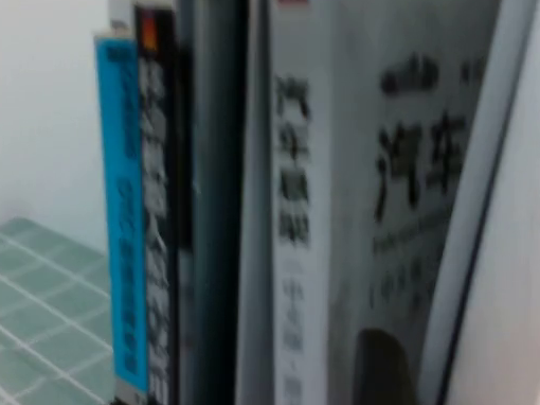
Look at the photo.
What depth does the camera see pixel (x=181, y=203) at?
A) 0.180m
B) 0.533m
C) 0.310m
A)
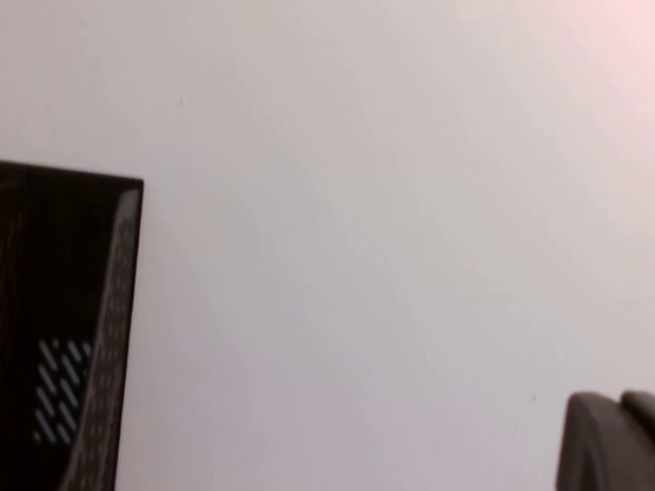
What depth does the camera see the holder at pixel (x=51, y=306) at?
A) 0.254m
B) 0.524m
B)
